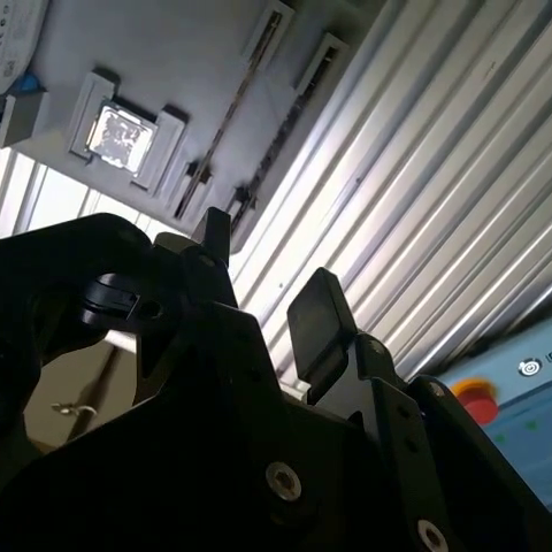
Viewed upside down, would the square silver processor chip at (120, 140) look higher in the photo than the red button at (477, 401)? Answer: No
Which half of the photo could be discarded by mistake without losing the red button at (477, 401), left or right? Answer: Left
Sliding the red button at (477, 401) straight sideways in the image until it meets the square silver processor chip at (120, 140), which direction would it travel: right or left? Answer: Left
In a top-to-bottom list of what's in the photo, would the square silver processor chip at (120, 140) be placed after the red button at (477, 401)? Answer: No
